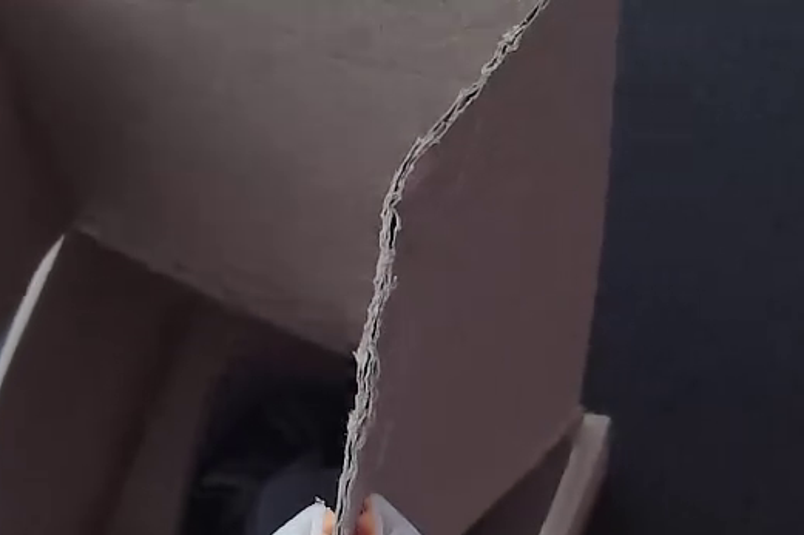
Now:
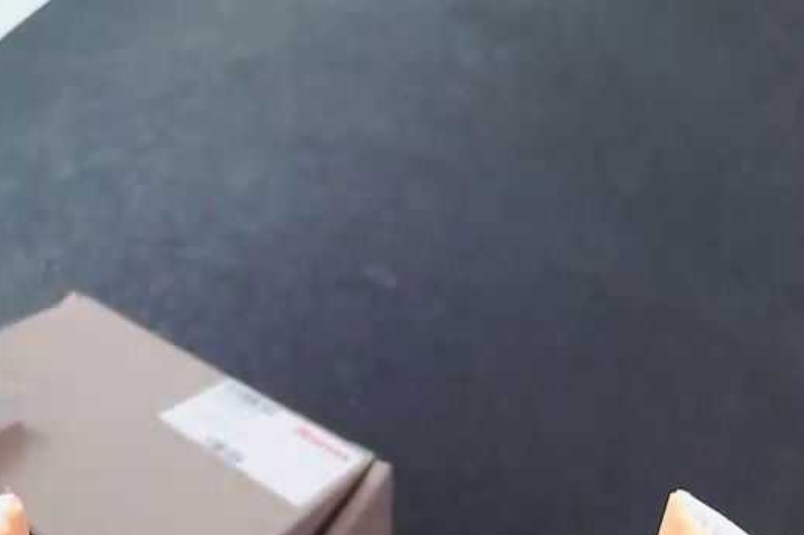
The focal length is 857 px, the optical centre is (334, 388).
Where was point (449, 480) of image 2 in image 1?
[678, 383]
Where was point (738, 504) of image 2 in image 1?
out of view
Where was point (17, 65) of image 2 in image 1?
out of view
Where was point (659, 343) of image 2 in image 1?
out of view
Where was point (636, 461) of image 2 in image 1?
out of view
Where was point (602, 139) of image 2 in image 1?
out of view
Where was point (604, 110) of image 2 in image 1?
out of view
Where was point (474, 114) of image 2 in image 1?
out of view
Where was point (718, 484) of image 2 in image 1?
out of view
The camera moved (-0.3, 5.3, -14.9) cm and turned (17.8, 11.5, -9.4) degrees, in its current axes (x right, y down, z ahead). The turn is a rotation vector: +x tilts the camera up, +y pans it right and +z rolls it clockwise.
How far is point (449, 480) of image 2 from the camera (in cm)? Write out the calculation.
In image 1: (678, 383)
Lens distortion: too large to triangulate
Depth by eye ≈ 42.3 cm
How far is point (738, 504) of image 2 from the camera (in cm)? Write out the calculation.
In image 1: out of view, so can't triangulate
Depth by eye ≈ 40.2 cm
